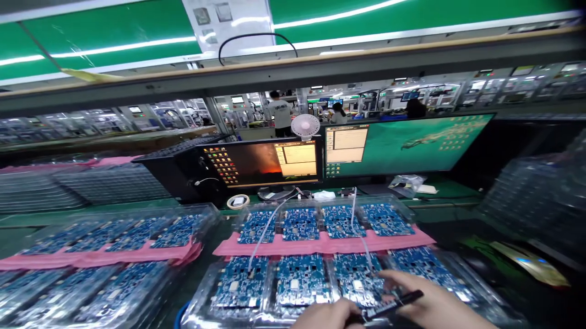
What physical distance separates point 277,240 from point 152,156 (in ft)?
1.707

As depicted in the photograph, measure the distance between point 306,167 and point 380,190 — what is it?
1.194 ft

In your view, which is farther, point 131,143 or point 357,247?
point 131,143

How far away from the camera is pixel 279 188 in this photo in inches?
28.71

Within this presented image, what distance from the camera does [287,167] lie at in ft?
1.989

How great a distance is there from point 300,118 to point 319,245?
19.55 inches

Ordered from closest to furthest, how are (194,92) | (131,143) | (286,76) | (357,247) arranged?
1. (357,247)
2. (286,76)
3. (194,92)
4. (131,143)

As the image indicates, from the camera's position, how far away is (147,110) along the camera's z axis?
3.505 meters

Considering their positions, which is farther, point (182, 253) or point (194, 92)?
point (194, 92)

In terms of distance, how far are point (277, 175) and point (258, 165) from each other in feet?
0.337

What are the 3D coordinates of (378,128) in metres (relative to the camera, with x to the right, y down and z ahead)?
(0.270, -0.161, 0.491)

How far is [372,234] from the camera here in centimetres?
42.3

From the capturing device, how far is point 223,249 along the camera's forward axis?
1.327 ft

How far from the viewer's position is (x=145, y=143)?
1015 mm

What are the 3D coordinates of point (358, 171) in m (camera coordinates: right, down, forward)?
(0.257, 0.042, 0.628)

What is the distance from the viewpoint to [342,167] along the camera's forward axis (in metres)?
0.609

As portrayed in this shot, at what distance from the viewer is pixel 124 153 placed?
3.463 ft

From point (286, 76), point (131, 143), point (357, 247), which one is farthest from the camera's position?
point (131, 143)

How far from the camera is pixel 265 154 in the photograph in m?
0.553

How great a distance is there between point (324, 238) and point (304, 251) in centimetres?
7.3

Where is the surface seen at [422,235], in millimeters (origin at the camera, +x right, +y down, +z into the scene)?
(339, 261, 399)

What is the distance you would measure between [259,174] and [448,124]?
735 mm

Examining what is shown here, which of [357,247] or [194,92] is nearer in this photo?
[357,247]
